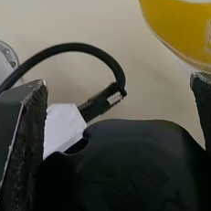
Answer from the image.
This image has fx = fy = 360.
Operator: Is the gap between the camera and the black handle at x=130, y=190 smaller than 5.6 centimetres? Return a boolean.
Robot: False
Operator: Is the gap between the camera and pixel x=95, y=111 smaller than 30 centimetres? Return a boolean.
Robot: True
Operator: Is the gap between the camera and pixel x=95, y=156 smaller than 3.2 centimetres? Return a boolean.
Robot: False
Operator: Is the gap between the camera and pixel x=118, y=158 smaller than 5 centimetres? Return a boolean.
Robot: False
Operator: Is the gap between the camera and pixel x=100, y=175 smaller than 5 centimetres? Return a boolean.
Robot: False
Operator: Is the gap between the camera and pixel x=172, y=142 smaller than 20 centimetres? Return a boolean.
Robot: True
